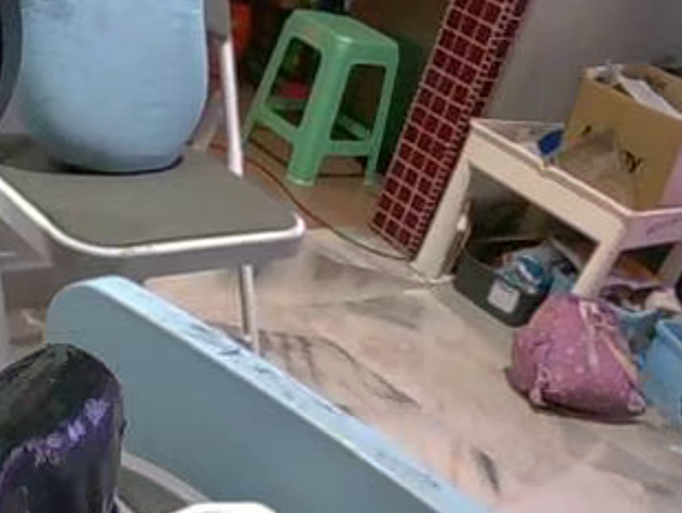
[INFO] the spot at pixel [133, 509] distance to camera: 18.8in
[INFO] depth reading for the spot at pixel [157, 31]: 49.9in
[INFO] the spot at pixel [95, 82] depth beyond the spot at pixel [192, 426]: 27.7in
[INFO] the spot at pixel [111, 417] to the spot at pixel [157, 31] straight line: 48.8in
